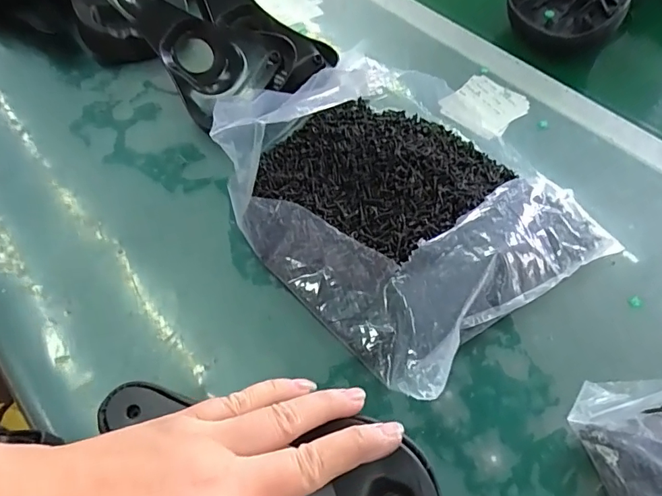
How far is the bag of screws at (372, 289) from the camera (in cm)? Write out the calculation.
Edges: (218, 103), (445, 388)
Real size ≈ 27.9 cm
Size in pixels = sqrt((445 - 218)^2 + (388 - 103)^2) = 364 px
Focal length ≈ 480 px
Depth = focal length * real size / size in pixels = 480 * 27.9 / 364 = 36.8 cm
